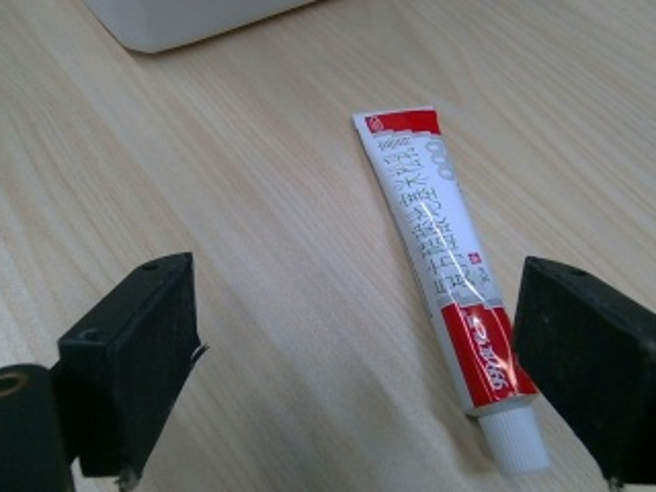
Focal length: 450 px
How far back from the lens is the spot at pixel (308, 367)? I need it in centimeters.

roughly 13.7 cm

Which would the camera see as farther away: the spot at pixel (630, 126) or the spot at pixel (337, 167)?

the spot at pixel (630, 126)

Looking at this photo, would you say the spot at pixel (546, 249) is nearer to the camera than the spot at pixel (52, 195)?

nope

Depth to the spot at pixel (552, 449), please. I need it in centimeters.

roughly 14.2 cm

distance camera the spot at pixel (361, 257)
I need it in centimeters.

roughly 15.8 cm

